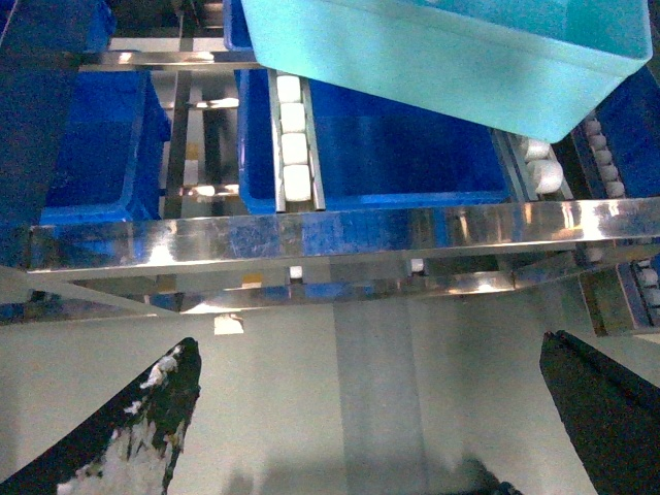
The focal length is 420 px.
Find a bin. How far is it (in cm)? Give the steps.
Pixel: (443, 53)
Edges: (284, 71), (635, 71)
Apparent span = 635 - 284 = 351 px
True span ≈ 29.2 cm
Depth = focal length * true span / apparent span = 420 * 29.2 / 351 = 34.9 cm
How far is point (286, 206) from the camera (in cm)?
35.3
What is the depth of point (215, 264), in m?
0.32
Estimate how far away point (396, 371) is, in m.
0.99
